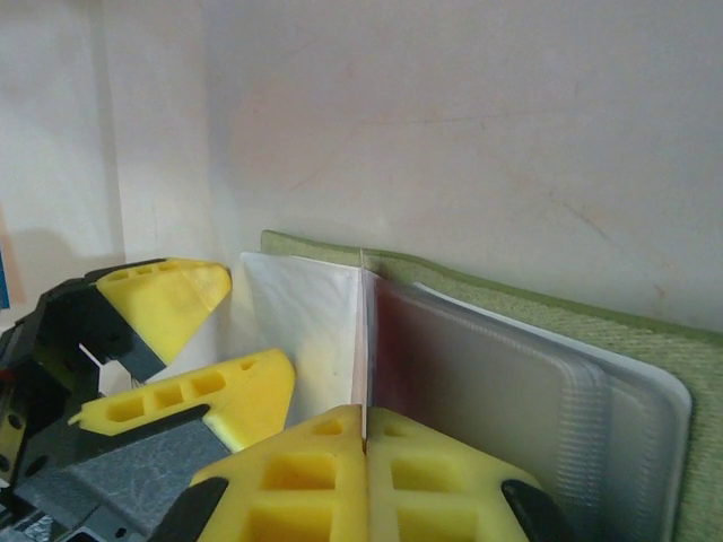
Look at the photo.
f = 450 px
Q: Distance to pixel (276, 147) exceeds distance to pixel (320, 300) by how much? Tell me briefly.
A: Depth difference is 2.3 centimeters.
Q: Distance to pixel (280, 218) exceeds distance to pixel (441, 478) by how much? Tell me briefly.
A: Depth difference is 10.4 centimeters.
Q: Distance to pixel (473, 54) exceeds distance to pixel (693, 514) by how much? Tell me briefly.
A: Depth difference is 2.7 centimeters.
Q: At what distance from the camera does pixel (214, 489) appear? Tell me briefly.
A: Estimated at 6.1 centimeters.
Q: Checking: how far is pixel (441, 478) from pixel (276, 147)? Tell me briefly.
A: Looks like 13.9 centimeters.
